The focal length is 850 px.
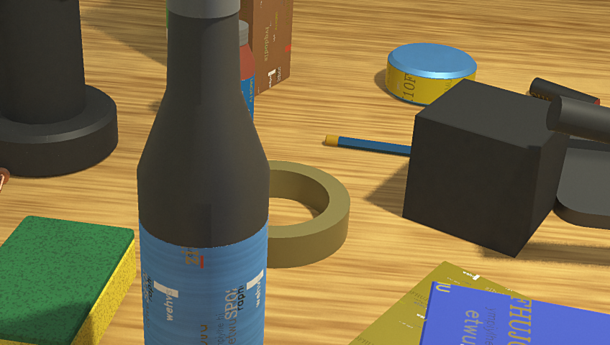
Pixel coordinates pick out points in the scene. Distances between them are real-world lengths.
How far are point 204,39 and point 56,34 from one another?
31.4cm

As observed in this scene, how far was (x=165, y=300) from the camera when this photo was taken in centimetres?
39.0

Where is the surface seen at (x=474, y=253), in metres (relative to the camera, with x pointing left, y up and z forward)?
(-0.116, -0.056, 0.587)

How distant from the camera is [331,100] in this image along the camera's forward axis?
0.799 m

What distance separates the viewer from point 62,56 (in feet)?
2.062

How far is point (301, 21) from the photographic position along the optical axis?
98.8 cm

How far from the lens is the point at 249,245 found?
0.383m

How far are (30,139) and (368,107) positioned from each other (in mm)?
309

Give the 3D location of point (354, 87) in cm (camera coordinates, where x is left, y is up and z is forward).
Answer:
(-4.8, 8.3, 82.9)

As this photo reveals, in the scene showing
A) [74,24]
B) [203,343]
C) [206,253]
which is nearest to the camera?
[206,253]

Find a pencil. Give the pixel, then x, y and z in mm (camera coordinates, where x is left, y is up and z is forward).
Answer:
(367, 145), at (-52, 22, 707)

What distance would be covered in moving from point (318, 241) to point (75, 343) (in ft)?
0.580

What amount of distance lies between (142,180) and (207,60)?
64 mm

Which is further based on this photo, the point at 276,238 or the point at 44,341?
the point at 276,238

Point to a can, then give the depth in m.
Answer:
[426,71], 0.781 m

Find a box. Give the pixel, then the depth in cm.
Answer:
[484,166], 56.9 cm

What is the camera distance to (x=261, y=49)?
0.781 meters

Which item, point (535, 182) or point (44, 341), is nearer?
point (44, 341)

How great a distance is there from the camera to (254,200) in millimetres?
373

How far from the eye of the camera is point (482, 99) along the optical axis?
2.001 ft
